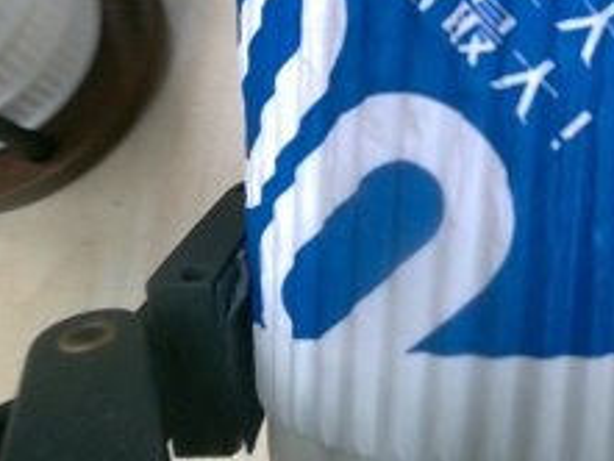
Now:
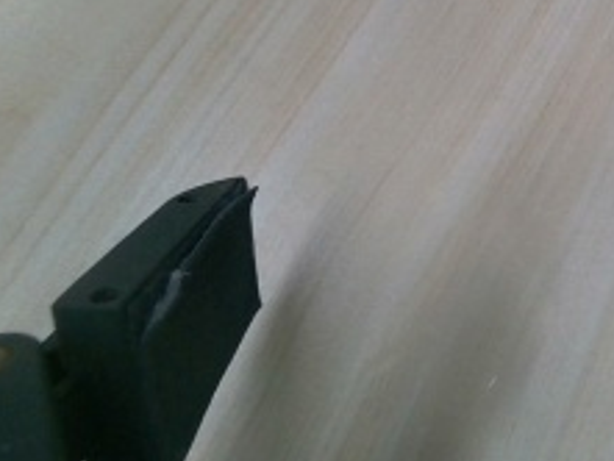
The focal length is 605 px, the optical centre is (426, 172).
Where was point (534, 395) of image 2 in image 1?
out of view
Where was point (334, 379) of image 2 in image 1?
out of view
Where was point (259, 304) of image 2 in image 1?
out of view
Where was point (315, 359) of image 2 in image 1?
out of view
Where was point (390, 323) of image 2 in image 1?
out of view
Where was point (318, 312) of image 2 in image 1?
out of view
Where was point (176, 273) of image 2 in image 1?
on the gripper
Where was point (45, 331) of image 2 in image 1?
on the gripper
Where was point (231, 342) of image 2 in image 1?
on the gripper
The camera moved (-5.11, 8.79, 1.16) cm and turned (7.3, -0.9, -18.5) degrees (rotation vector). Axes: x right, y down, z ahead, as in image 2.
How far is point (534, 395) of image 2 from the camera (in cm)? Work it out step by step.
Match in image 1: out of view, so can't triangulate
Depth by eye ≈ 12.4 cm
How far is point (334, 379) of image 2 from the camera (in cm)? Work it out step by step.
Match in image 1: out of view, so can't triangulate
Depth by eye ≈ 11.9 cm
